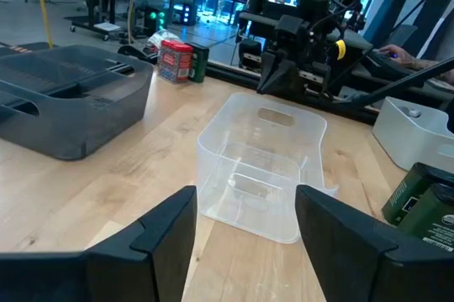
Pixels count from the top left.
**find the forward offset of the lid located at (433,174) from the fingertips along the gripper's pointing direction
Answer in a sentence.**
It's 17.5 centimetres.

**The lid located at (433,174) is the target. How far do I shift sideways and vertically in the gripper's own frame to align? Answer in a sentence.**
Move 22.6 centimetres right and 6.8 centimetres down.

